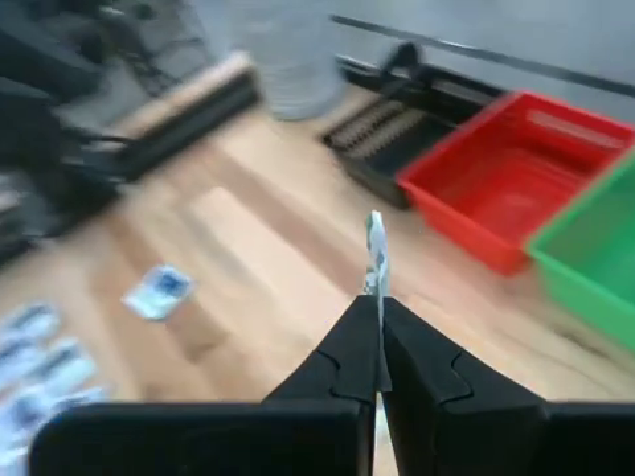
**From where this photo was taken, how far away is the point at (476,295) in centimetres?**
Relative to the camera, the point at (476,295) sits at a depth of 32.2 cm.

**From where this photo was taken, how far away is the point at (90,320) in centimetres?**
Relative to the camera, the point at (90,320) sits at a depth of 41.6 cm.

**From where this photo was taken, how far away is the point at (380,343) in centimetres?**
Relative to the camera, the point at (380,343) sits at a depth of 8.3 cm.

**From where this photo was taken, how far away is the point at (568,32) in centimetres?**
Relative to the camera, the point at (568,32) sits at a depth of 203.5 cm.

**From where this photo was taken, how far away is the point at (430,232) in centimetres?**
Relative to the camera, the point at (430,232) sits at a depth of 37.3 cm.

**From where this photo was taken, how far away is the point at (44,294) in centimetres?**
Relative to the camera, the point at (44,294) sits at a depth of 46.1 cm.

**Distance of the point at (476,295) relative to the point at (90,320) in centimetres?**
The real-world distance between the point at (90,320) and the point at (476,295) is approximately 35.1 cm.

**Give the depth of the point at (592,311) relative to the camera. I need it in centimetres.**
The estimated depth of the point at (592,311) from the camera is 26.3 cm.

